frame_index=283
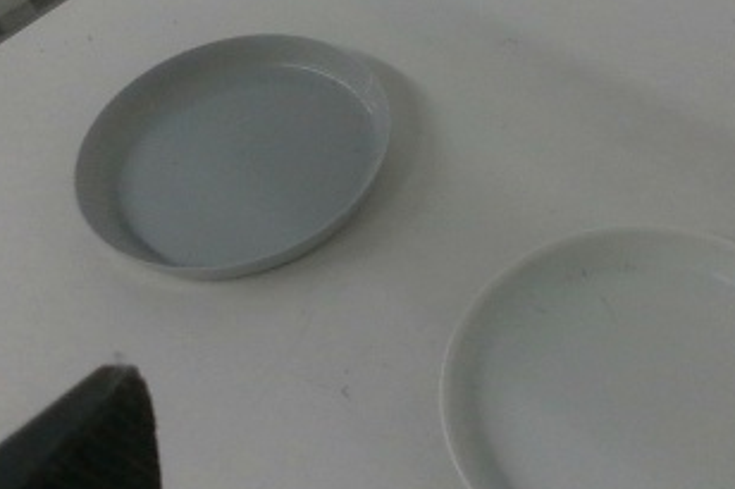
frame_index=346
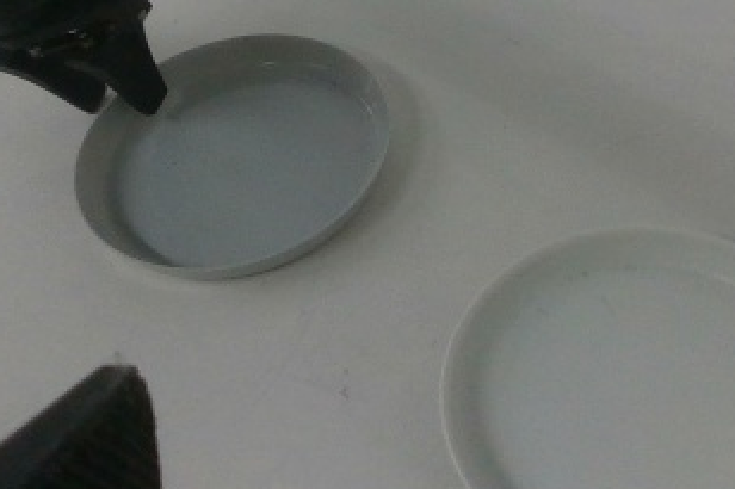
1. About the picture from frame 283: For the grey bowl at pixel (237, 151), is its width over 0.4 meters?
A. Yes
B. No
B. No
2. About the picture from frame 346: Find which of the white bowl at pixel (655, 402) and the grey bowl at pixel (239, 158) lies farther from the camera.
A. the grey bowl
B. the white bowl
A. the grey bowl
